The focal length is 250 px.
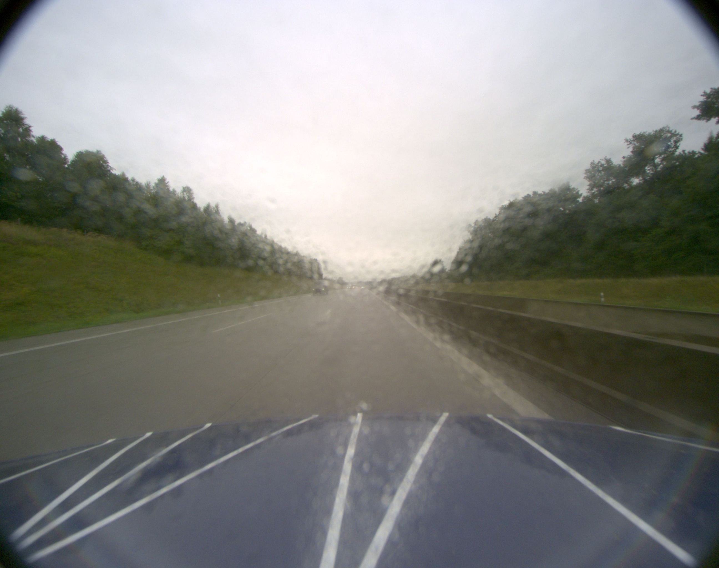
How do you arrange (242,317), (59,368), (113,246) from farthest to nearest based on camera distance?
(113,246) > (242,317) > (59,368)

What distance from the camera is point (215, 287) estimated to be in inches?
1201

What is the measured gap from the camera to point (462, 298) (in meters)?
14.3

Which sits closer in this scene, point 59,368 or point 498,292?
point 59,368

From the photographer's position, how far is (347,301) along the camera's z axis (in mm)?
24489

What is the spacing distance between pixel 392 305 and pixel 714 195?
3844 centimetres

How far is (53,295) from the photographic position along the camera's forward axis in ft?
48.4

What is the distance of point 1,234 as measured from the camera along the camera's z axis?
62.0 feet

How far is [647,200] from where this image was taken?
39519 mm

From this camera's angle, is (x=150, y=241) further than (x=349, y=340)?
Yes

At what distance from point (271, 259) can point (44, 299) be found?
2467 inches

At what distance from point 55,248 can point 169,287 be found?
783 centimetres

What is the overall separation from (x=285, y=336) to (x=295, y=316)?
17.1ft

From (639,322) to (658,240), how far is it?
41.7 metres

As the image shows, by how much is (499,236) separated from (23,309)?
81486 millimetres

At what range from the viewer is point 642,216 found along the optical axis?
35.7m

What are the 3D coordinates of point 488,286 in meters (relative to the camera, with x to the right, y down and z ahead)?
(27.60, 0.01, 54.82)

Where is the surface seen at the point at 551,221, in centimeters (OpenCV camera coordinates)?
(4980, -1714, 6591)

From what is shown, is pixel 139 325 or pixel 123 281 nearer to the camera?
pixel 139 325

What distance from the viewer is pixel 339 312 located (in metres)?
14.8

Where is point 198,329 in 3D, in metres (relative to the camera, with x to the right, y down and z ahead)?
(-6.73, 1.77, 10.46)

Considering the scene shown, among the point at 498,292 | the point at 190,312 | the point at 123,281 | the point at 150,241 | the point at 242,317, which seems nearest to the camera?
the point at 242,317

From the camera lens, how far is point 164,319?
14.2 meters
